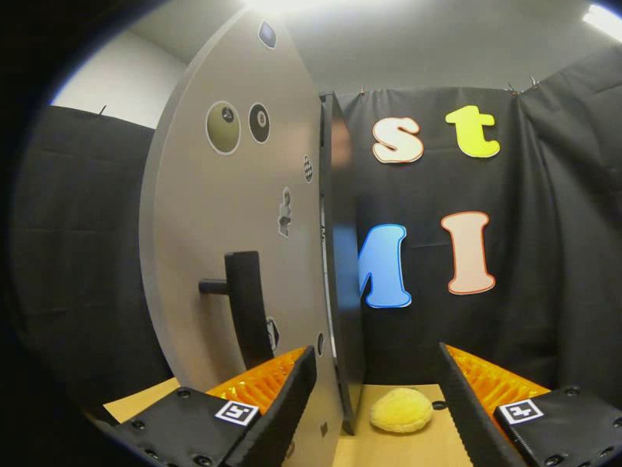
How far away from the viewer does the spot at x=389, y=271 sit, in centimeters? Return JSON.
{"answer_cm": 73.7}
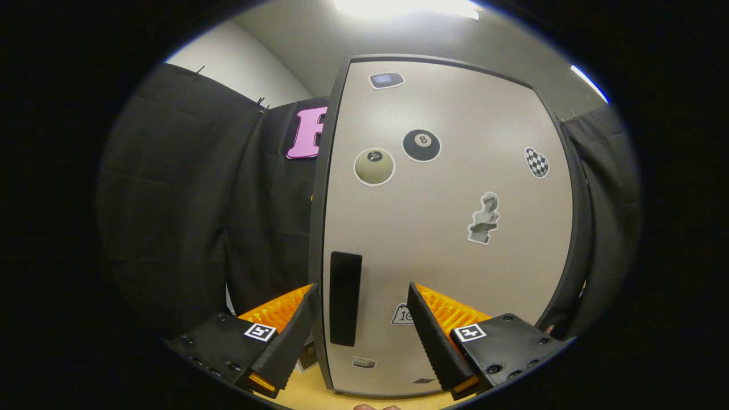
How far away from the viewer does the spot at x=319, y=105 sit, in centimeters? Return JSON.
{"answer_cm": 74.3}
